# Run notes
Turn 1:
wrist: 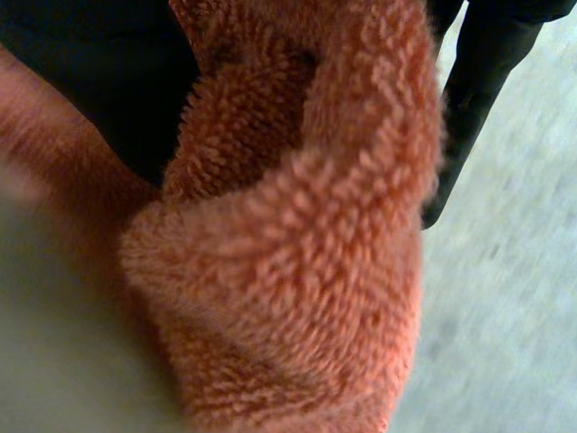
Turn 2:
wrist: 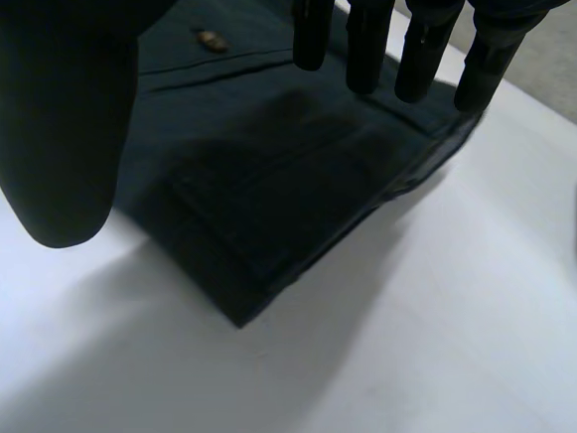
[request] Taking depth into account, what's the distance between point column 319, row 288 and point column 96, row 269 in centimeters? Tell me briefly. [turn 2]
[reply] They're about 9.0 cm apart.
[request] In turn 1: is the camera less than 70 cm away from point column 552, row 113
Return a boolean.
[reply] true
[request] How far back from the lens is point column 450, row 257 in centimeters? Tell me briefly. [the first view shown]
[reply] Approximately 46.9 cm.
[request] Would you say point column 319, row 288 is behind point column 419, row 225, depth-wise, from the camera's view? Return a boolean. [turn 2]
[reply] false
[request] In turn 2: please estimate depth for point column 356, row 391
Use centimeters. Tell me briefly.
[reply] About 14.6 cm.
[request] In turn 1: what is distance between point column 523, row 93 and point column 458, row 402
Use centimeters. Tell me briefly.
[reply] Looks like 40.7 cm.
